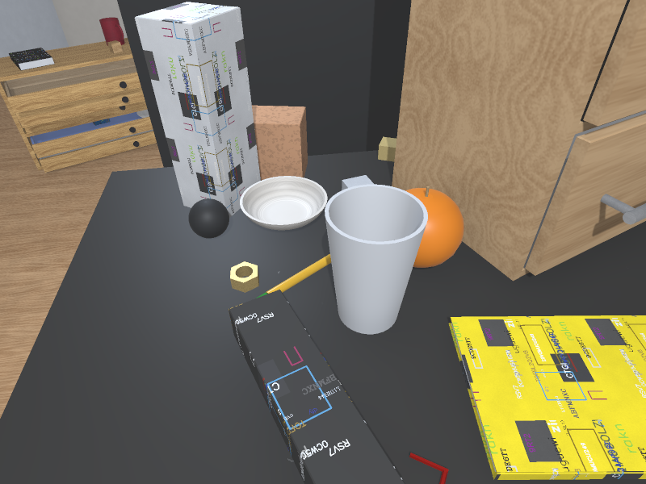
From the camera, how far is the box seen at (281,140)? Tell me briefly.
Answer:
20.6 inches, roughly.
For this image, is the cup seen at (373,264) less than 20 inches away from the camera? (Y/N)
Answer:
Y.
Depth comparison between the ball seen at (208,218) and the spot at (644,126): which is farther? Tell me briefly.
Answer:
Farther: the ball seen at (208,218)
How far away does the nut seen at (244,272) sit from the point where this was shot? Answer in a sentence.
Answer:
I'd say 16.7 inches.
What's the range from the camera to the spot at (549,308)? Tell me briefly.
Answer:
Estimated at 15.4 inches.
